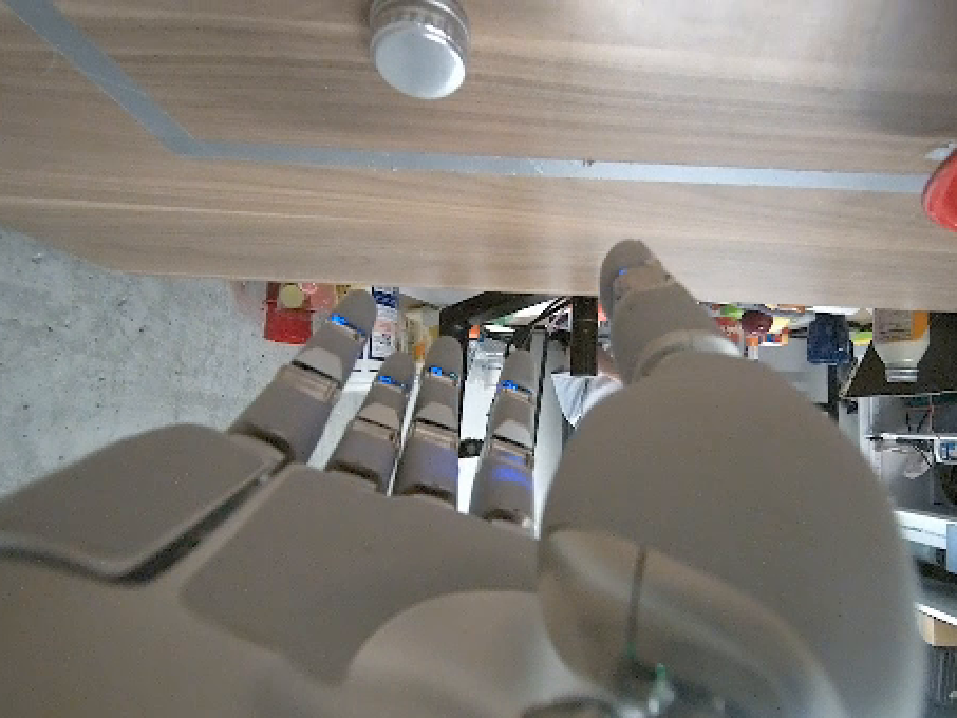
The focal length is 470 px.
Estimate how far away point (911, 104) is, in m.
0.214
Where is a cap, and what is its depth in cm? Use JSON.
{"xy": [421, 41], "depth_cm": 16.9}
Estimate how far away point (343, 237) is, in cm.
38.6
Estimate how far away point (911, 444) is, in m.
2.043
